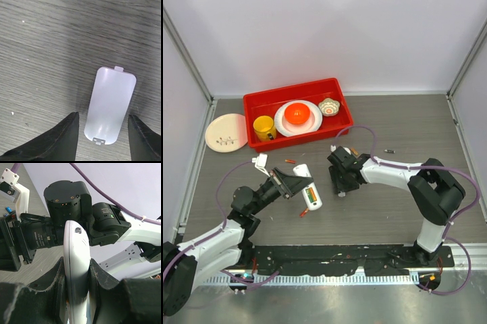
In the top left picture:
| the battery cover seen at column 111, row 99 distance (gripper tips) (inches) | 0.7 |
